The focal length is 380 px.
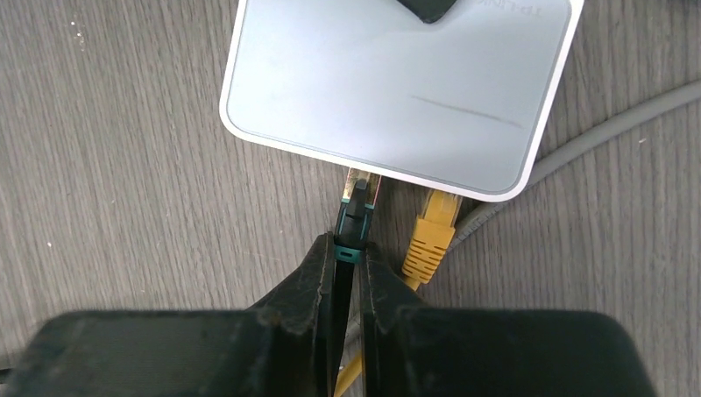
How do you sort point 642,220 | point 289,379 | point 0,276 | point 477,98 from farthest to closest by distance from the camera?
point 0,276 > point 642,220 > point 477,98 > point 289,379

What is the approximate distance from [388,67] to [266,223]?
0.079 metres

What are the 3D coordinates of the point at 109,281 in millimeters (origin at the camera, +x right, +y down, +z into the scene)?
(-109, 38, 171)

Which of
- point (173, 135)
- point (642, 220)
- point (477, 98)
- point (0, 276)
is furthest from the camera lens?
point (0, 276)

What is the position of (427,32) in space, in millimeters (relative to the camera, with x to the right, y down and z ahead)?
(23, -50, 114)

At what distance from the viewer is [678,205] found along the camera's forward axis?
134 millimetres

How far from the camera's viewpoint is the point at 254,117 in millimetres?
124

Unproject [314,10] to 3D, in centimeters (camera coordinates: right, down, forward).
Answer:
(-1.1, -5.7, 11.6)

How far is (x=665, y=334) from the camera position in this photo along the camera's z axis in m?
0.141

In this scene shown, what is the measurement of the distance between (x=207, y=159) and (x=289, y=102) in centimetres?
5.4

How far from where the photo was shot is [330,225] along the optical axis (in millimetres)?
153

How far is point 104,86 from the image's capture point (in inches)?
6.20

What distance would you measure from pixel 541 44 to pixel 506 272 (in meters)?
0.082

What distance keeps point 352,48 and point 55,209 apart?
15.1 cm

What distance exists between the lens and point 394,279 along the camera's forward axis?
0.325 feet

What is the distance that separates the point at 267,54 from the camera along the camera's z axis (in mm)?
120

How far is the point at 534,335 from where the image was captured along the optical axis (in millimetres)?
33

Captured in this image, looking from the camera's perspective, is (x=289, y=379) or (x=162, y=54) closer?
(x=289, y=379)

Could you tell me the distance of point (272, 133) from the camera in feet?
0.406

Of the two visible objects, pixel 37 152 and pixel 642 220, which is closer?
pixel 642 220

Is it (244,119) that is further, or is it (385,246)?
(385,246)

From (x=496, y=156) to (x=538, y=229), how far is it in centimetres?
4.3
